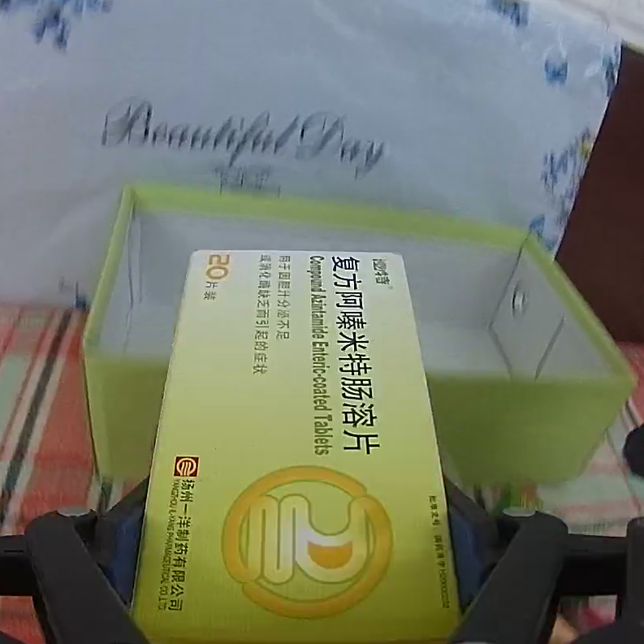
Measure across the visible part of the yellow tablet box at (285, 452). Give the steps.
Physical size: about 5.9 cm
Edges: (153, 458), (436, 446)
Size in pixels = sqrt((436 - 153)^2 + (458 - 446)^2) = 283 px
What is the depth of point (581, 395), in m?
0.281
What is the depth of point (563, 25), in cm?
32.5
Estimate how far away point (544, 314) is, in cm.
37.7
